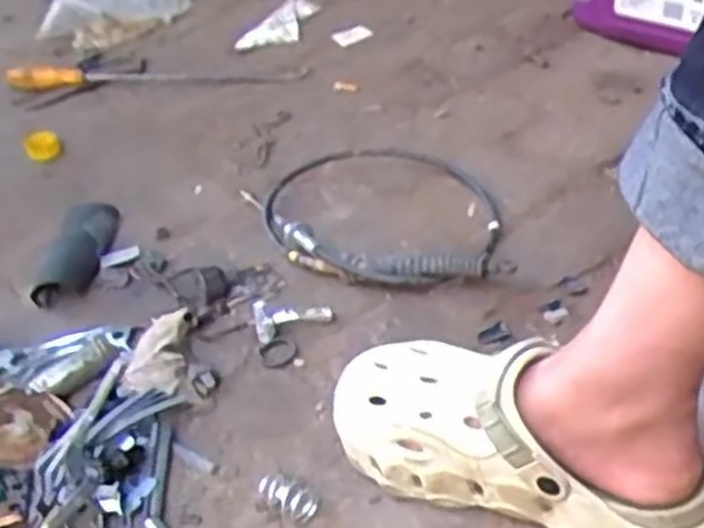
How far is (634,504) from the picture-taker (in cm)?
50.0

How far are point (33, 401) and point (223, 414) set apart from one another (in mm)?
136

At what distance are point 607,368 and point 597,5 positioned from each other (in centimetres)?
70.0

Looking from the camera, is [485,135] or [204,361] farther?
[485,135]

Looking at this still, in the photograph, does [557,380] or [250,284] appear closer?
[557,380]

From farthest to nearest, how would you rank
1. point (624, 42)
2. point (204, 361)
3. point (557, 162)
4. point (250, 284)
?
1. point (624, 42)
2. point (557, 162)
3. point (250, 284)
4. point (204, 361)

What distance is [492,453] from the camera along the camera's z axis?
1.695 feet

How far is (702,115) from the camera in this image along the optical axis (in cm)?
40.7

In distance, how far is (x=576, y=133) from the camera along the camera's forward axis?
89.2 centimetres

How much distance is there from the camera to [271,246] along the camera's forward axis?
774mm

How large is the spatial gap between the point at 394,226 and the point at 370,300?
4.25 inches

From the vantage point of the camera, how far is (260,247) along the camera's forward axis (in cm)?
77.9

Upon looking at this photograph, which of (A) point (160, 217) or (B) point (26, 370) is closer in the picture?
(B) point (26, 370)

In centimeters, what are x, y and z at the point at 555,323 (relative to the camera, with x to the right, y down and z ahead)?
(16.2, 4.7, 69.0)

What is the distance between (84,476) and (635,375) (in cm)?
34.9

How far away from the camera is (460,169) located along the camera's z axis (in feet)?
2.810

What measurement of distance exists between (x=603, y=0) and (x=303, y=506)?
74.8cm

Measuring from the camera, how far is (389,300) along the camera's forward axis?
711 mm

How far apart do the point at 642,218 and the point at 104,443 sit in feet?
1.233

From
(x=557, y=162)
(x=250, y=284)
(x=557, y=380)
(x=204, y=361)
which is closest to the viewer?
(x=557, y=380)

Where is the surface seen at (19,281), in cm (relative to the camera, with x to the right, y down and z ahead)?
(-28.6, 1.5, 77.1)

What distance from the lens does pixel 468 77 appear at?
100.0 cm

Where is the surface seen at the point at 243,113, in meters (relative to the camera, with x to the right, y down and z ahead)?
(-0.116, -0.162, 0.945)
